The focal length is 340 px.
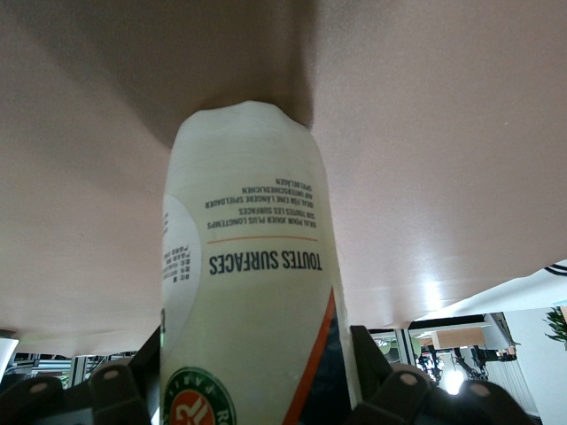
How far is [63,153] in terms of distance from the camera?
0.562ft

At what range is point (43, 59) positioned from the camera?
0.122m

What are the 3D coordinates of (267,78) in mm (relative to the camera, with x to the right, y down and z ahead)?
(-7, -56, 139)

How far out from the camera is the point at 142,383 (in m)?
0.116

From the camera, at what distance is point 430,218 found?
29.5cm

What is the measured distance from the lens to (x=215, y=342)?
106 millimetres

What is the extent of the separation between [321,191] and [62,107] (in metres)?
0.115

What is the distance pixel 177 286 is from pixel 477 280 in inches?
23.36

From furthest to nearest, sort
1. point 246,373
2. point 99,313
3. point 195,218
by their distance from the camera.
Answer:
point 99,313 > point 195,218 > point 246,373

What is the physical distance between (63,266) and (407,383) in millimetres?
334

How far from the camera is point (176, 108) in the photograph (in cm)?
15.0

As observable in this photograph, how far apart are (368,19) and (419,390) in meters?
0.123

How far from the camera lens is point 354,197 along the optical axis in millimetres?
247

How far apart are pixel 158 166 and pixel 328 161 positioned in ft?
0.313

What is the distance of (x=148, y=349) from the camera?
12.6cm

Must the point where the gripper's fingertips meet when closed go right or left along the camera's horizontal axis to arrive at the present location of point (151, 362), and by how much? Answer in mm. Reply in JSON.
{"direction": "left", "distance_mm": 38}

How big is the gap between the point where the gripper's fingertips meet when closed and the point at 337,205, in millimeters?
125

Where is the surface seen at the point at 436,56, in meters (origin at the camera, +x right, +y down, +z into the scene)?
(0.060, -0.064, 0.136)

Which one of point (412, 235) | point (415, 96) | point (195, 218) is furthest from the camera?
point (412, 235)

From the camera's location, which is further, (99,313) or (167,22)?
(99,313)

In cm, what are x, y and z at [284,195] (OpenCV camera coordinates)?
(-0.1, -0.8, 12.7)

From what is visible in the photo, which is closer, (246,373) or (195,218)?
(246,373)

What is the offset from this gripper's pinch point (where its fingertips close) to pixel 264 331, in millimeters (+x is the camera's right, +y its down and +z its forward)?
(3, -26, -57)

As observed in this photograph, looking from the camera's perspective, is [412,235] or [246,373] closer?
[246,373]

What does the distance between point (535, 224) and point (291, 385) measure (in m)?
0.341

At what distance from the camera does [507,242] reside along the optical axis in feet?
1.270

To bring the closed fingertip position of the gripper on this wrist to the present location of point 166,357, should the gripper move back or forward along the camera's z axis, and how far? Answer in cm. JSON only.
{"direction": "back", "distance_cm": 5.1}
